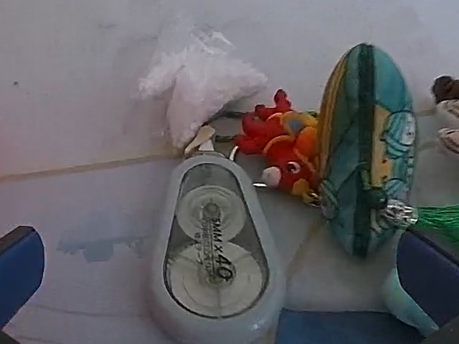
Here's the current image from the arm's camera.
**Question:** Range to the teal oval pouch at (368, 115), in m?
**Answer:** Roughly 0.190 m.

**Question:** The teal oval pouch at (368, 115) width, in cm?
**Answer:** I'd put it at 3.7 cm.

